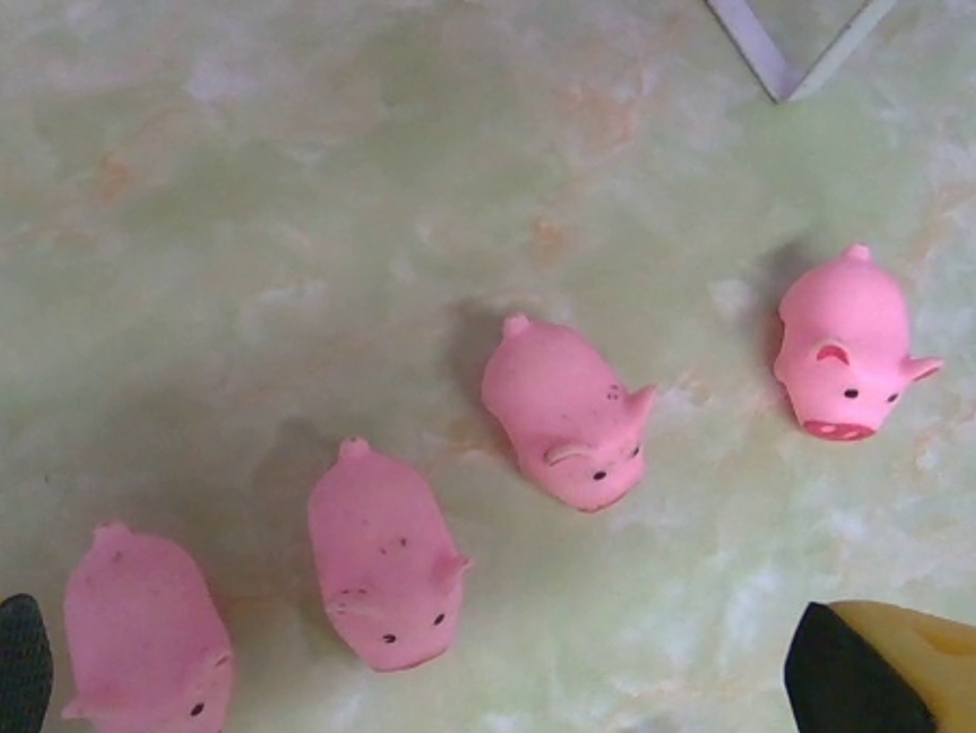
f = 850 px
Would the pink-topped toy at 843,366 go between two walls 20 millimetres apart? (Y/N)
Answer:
N.
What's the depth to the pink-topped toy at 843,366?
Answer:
That's 209 millimetres.
